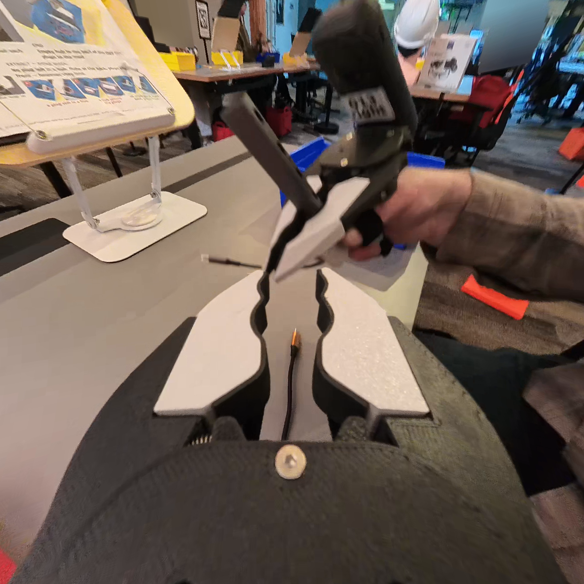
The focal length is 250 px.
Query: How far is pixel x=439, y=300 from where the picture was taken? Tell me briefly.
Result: The z-distance from the camera to pixel x=439, y=300 is 131.9cm.
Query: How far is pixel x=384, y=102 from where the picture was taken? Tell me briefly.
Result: The z-distance from the camera to pixel x=384, y=102 is 18.6cm.
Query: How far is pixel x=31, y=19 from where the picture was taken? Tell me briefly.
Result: The z-distance from the camera to pixel x=31, y=19 is 32.1cm.
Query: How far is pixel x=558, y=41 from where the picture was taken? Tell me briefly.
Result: The z-distance from the camera to pixel x=558, y=41 is 383.7cm.
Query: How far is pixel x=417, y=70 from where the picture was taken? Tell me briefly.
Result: The z-distance from the camera to pixel x=417, y=70 is 146.4cm.
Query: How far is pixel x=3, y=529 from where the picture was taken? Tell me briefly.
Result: The z-distance from the camera to pixel x=3, y=529 is 18.8cm.
